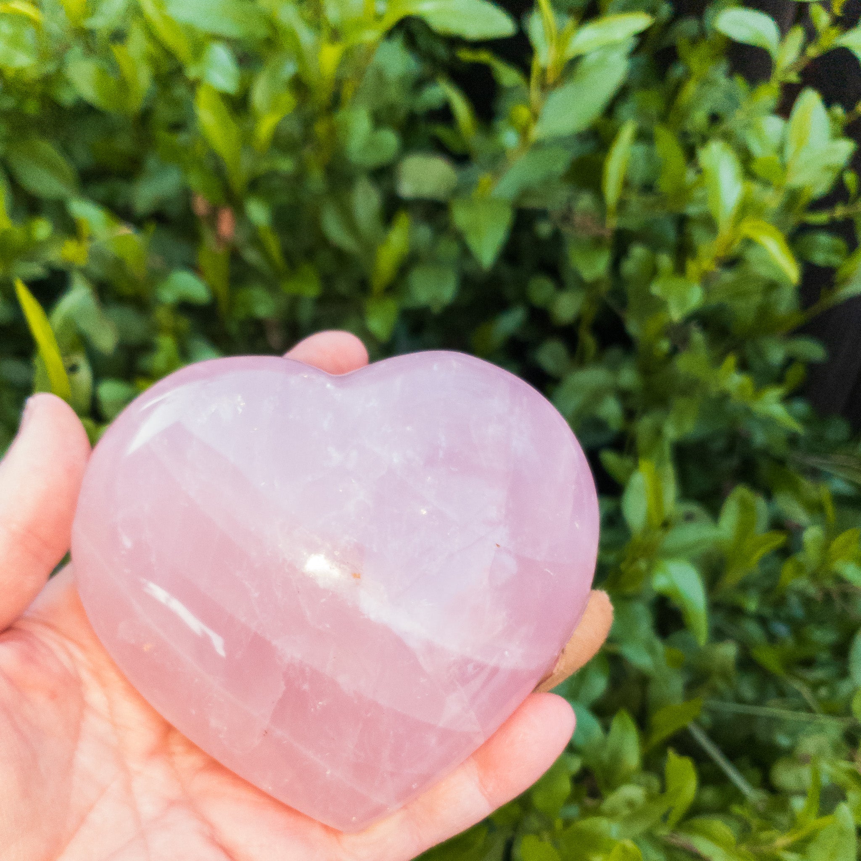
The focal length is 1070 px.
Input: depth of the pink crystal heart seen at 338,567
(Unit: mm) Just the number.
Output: 232
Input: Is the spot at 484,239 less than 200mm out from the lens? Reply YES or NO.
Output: NO.
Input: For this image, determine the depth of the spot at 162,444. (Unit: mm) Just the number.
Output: 241
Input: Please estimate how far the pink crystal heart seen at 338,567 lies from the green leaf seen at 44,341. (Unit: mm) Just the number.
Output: 90
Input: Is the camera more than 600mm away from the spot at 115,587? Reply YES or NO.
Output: NO.
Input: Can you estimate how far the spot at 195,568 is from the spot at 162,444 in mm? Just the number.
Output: 29
